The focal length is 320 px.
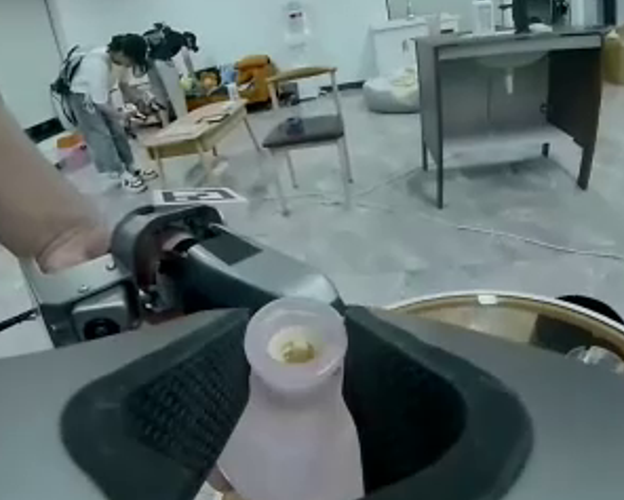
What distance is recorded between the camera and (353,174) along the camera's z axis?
197.5 cm

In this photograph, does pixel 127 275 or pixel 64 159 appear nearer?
pixel 127 275

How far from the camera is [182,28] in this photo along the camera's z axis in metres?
3.696

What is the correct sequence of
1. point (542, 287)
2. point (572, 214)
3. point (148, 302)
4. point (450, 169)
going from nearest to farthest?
point (148, 302)
point (542, 287)
point (572, 214)
point (450, 169)

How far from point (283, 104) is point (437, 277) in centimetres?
353.6

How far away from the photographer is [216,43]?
380.4 cm

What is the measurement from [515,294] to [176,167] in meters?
2.813

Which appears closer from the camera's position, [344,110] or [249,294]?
[249,294]

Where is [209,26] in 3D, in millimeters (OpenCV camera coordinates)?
(-1491, -3144, 3649)

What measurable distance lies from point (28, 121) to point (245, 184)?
11.218ft

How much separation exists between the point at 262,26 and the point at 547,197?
4.050 metres

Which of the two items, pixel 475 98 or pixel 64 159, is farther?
pixel 64 159

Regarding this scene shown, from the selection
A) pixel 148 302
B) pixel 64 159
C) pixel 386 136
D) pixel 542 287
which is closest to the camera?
pixel 148 302

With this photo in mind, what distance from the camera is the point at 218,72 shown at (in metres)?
4.065

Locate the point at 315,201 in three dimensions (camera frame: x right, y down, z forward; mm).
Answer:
(18, -271, 1799)

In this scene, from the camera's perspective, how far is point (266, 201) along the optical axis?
190.2 centimetres

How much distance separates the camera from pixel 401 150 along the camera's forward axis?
212.8 cm

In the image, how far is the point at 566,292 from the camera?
38.13 inches

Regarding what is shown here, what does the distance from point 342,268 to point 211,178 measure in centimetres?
139.4

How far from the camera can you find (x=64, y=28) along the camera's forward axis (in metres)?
2.934

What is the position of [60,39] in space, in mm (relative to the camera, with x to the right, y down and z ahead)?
(-3601, -2725, 3013)

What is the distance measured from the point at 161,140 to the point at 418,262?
1563 mm

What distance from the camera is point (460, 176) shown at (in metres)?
1.704
